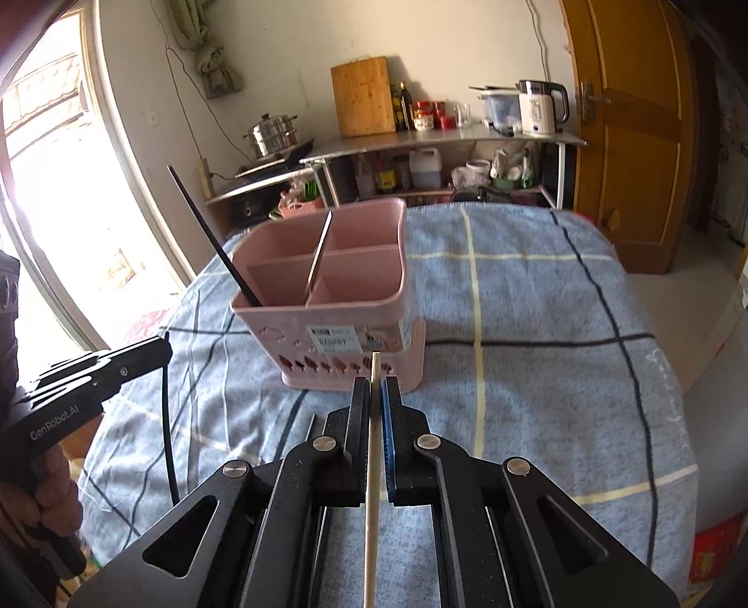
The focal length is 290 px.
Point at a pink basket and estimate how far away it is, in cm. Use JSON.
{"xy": [359, 309], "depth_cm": 19.1}
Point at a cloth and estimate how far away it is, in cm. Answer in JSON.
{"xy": [567, 380], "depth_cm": 21.1}
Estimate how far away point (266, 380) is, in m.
0.295
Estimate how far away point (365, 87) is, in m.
1.132
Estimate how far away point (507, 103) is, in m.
0.903
